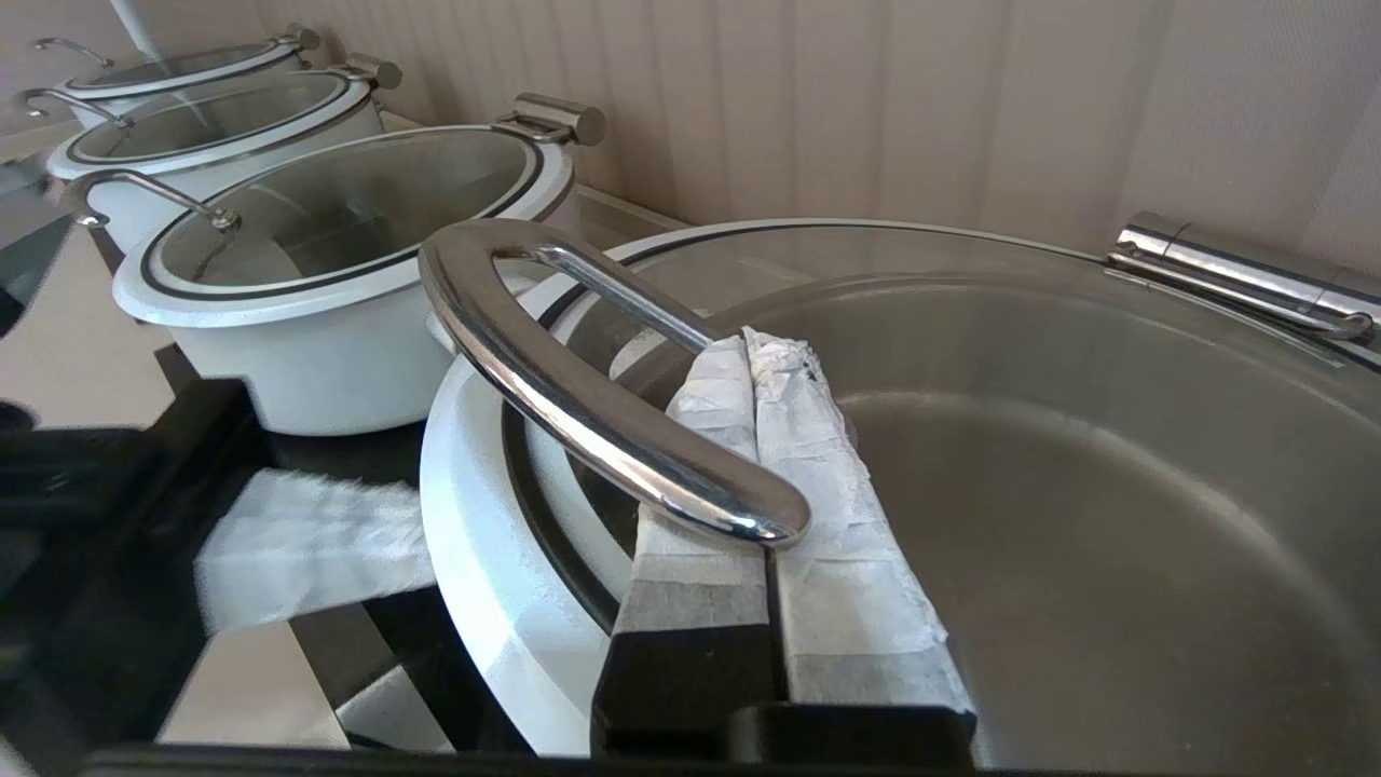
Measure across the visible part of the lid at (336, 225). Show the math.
Real size ≈ 32.2 cm
Opposite edges: (116, 286), (569, 161)
Apparent size = sqrt((569 - 116)^2 + (286 - 161)^2) = 470 px
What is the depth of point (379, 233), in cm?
61.3
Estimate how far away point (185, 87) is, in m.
0.905
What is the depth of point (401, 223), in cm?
61.9
